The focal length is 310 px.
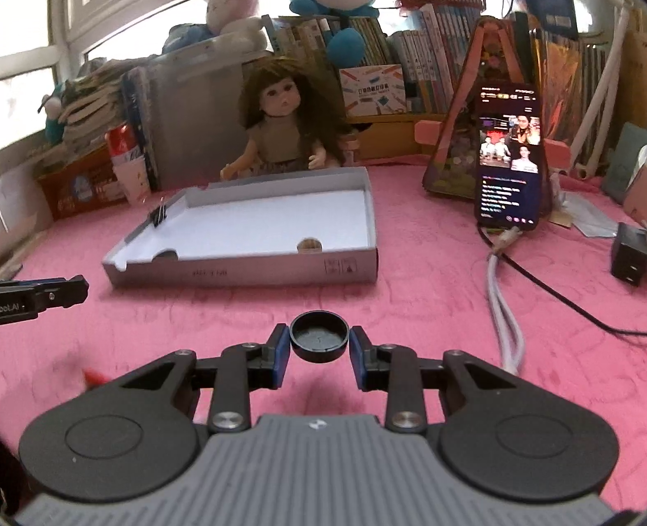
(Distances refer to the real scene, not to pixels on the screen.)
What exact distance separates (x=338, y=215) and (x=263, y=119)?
0.244m

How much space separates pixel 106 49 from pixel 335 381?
110.2cm

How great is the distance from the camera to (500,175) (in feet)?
0.962

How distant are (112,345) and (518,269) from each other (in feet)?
1.254

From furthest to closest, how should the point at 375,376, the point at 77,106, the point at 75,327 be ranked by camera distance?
1. the point at 77,106
2. the point at 75,327
3. the point at 375,376

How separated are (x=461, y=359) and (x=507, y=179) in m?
0.289

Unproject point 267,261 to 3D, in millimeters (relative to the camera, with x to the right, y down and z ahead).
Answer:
(-47, -1, 258)

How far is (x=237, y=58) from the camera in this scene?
1.605 ft

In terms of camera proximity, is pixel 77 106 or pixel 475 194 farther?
pixel 77 106

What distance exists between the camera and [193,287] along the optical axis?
0.284 metres

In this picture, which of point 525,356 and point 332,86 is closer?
point 525,356

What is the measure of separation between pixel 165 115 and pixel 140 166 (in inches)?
4.86

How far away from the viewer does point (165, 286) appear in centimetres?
28.7

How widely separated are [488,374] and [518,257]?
0.242m

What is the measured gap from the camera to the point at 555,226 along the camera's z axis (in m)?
0.300

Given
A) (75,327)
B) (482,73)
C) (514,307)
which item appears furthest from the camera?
(482,73)

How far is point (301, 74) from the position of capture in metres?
0.431

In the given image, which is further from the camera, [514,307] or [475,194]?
[475,194]

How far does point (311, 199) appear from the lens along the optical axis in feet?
1.409

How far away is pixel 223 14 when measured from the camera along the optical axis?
48.9 cm

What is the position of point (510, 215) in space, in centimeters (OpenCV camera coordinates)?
(21.1, -5.3, 29.7)

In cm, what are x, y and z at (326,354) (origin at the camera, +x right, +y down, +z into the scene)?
(0.1, 3.9, 12.9)

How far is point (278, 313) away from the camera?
245mm
